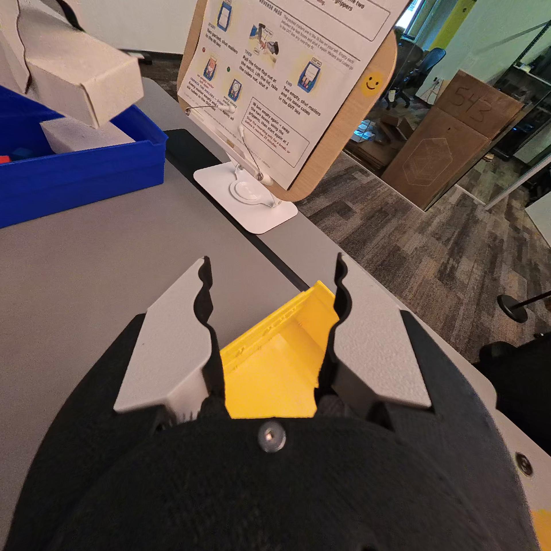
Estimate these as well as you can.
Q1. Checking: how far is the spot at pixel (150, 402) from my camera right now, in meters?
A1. Depth: 0.060 m.

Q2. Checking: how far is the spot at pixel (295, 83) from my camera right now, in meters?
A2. Depth: 0.323 m.

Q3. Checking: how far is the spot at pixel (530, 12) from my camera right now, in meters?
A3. Depth: 4.028 m.

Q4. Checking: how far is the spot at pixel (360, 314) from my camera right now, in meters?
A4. Depth: 0.088 m.

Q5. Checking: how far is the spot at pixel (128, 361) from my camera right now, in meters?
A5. Depth: 0.071 m.

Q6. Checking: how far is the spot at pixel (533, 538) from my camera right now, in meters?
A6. Depth: 0.041 m.

